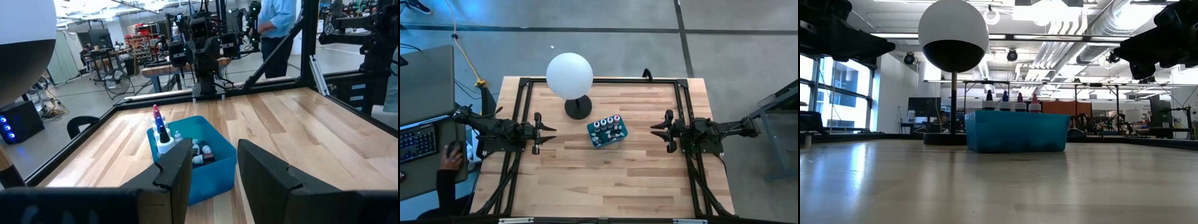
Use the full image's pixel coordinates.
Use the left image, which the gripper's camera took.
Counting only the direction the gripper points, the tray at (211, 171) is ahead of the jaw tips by 0.156 m.
